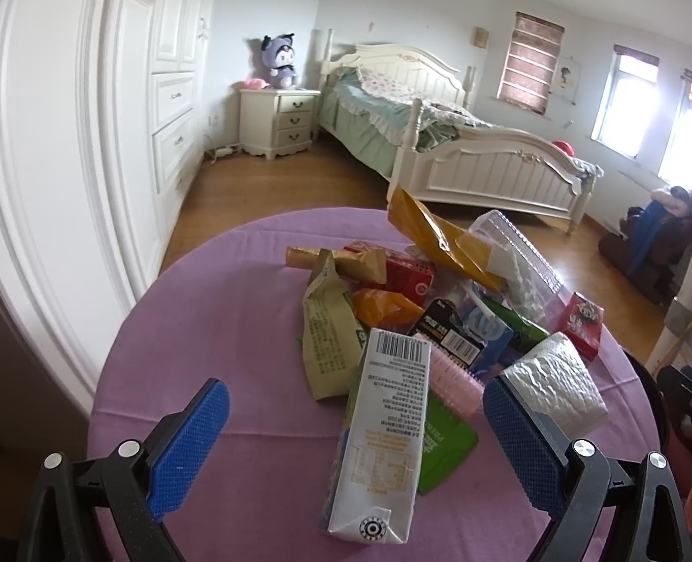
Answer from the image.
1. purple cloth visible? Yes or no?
Yes
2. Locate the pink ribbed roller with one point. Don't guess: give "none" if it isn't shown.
(452,383)
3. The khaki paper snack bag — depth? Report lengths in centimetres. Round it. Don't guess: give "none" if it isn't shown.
About 25 centimetres
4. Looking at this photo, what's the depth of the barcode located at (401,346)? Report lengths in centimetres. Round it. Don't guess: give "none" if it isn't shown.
About 18 centimetres
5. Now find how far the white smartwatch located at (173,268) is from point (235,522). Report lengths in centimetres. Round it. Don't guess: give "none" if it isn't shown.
none
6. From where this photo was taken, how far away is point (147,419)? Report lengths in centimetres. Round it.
About 17 centimetres
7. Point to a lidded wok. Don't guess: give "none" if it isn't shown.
none
